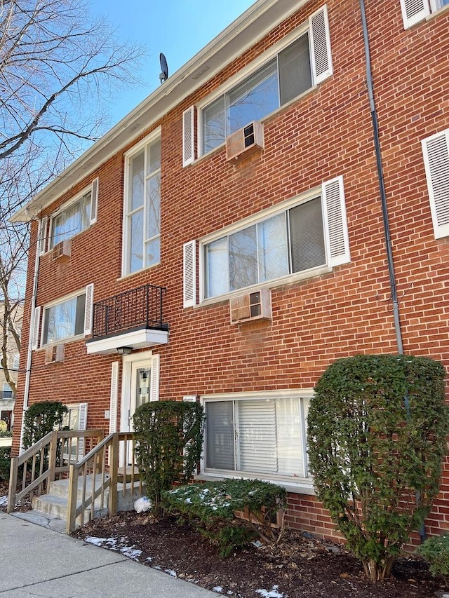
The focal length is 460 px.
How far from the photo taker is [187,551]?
531 centimetres

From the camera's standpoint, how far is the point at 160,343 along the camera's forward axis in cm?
833

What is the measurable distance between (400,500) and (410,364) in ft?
4.83

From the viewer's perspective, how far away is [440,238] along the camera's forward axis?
196 inches

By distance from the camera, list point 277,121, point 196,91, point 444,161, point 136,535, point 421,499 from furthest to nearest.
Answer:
point 196,91 → point 277,121 → point 136,535 → point 444,161 → point 421,499

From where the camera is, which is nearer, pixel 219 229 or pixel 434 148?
pixel 434 148

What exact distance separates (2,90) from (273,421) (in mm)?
6199

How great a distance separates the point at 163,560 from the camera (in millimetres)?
5113

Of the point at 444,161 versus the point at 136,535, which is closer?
the point at 444,161

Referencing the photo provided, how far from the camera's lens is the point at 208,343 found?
7.55 m

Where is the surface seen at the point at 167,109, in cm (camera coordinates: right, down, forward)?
(-120, -397, 962)

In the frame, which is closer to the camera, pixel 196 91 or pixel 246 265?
pixel 246 265

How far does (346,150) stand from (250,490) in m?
4.49

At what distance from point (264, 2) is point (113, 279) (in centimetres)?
601

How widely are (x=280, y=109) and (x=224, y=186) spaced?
1.53m

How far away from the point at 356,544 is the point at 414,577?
0.65 meters

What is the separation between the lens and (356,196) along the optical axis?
5.87 m

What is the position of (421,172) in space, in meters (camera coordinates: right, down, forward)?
(2.27, -1.46, 5.29)

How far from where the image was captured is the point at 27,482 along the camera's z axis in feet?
32.6

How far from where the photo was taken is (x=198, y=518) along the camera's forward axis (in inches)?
226

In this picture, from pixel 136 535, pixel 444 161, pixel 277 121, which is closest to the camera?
pixel 444 161

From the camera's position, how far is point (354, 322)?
562 cm

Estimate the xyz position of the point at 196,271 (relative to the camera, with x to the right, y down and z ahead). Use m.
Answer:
(-0.49, -0.49, 8.15)
